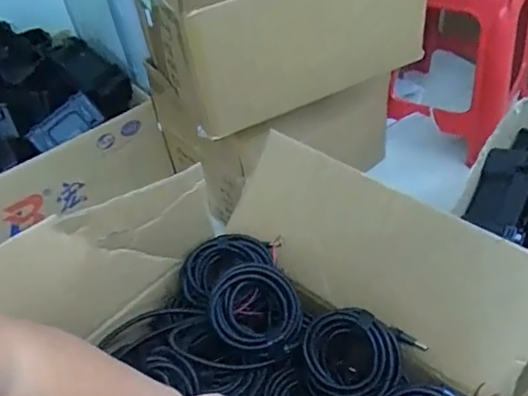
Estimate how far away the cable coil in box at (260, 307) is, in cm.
70.7
